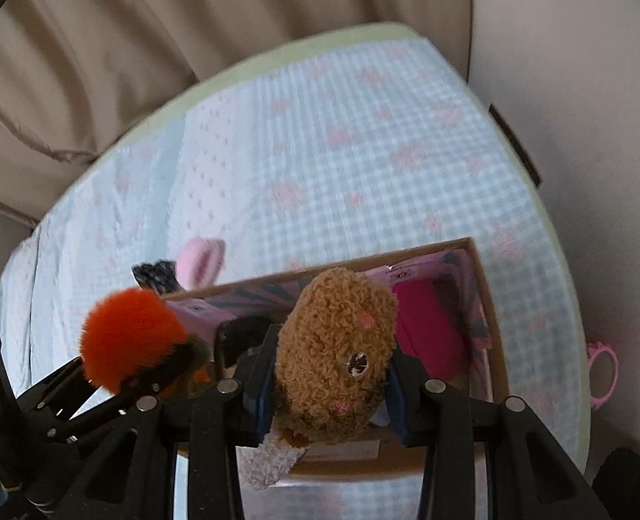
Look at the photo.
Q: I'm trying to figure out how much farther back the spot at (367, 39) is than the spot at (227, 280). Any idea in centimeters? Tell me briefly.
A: 9.8 centimeters more distance.
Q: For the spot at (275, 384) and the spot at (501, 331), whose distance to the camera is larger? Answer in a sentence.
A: The spot at (501, 331) sits farther back.
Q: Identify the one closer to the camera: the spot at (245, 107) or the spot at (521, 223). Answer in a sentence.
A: The spot at (521, 223) is nearer the lens.
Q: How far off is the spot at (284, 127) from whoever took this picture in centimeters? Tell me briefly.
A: 40.2 centimeters from the camera.
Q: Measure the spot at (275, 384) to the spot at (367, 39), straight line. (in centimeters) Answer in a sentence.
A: My estimate is 64.1 centimeters.
